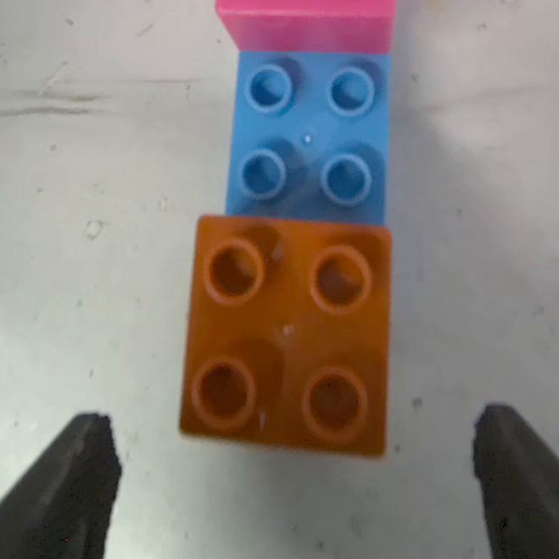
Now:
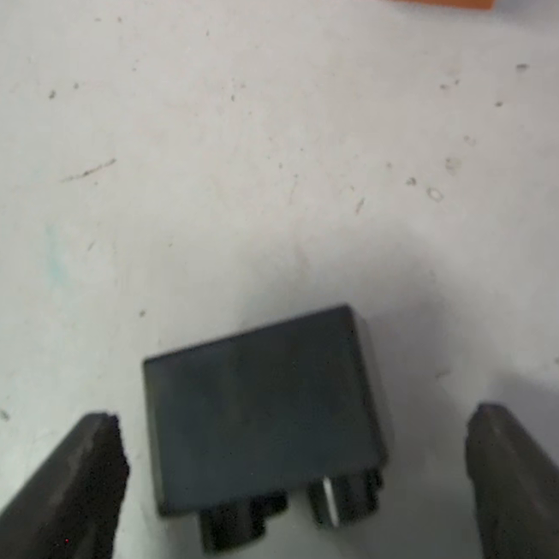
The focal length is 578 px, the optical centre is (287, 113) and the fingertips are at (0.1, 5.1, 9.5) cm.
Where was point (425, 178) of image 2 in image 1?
[331, 541]
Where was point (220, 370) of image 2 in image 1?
out of view
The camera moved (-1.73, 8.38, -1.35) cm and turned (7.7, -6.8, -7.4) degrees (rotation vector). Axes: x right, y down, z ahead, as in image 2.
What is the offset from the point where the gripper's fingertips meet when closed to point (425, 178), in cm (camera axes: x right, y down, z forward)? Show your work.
In image 1: (331, 541)
Lens distortion: small
Corrected for the turn = (331, 541) rotated by (-7.7, 6.8, 7.4) degrees = (342, 689)
Disparity in y = 689 − 178 = 511 px
Pixels from centre = 689 − 113 = 576 px
Depth = (focal length × move down − pixels from centre × move ahead) / disparity = (578 × 8.38 − 576 × (-1.35)) / 511 = (4843.64 − (-777.6)) / 511 = 5621.24 / 511 = 11.0 cm
Right of the camera = (x − centre x) × depth / focal length = (425 − 287) × 11.0 / 578 = 2.6 cm
Down from the camera = (y − centre y) × depth / focal length = (178 − 113) × 11.0 / 578 = 1.2 cm
Offset = (right, down, depth) − fingertips = (2.6, 1.2, 11.0) − (0.1, 5.1, 9.5) = (2.5, -3.9, 1.5) cm
Is that point where the fingertips would close? no
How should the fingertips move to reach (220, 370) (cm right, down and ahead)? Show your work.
In image 1: out of view, so can't triangulate
Depth ≈ 8.3 cm
Right of the camera ≈ -1.0 cm
Down from the camera ≈ 3.5 cm
Offset = (right, down, depth) − fingertips = (-1.0, 3.5, 8.3) − (0.1, 5.1, 9.5) = (-1.1, -1.6, -1.2) cm
Is that point where the fingertips would close? no
